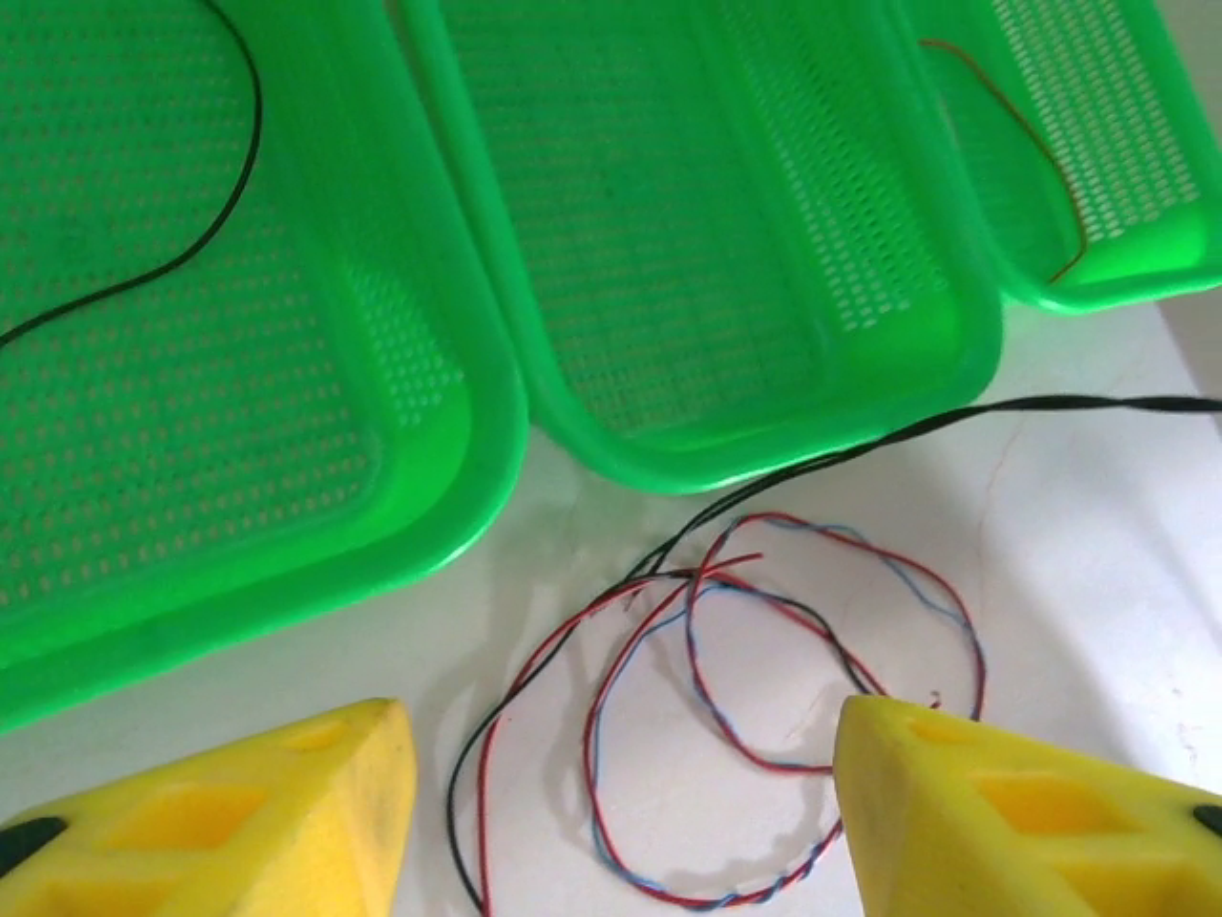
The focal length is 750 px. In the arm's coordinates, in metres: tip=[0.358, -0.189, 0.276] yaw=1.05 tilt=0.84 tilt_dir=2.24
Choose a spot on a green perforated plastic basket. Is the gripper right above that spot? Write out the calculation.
Green perforated plastic basket: at (715, 195)
Spot straight below the gripper: (392, 714)
Gap right in the picture ≈ 0.164 m
Gap up in the picture ≈ 0.296 m
Picture right, in the arm's axes = (cos(yaw), sin(yaw)) = (cos(1.05), sin(1.05)) = (0.498, 0.867)
Picture up, in the arm's axes = (-sin(yaw), cos(yaw)) = (-0.867, 0.498)
Move = gap right * picture right + gap up * picture up = 0.164 * (0.498, 0.867) + 0.296 * (-0.867, 0.498) = (-0.175, 0.290) m
New position = tip + move = (0.358, -0.189) + (-0.175, 0.290) = (0.183, 0.101) m
Length of the move = sqrt((-0.175)^2 + 0.290^2) = 0.339 m
Lined up (within 0.02 m)? 0.339 >= 0.02, so no
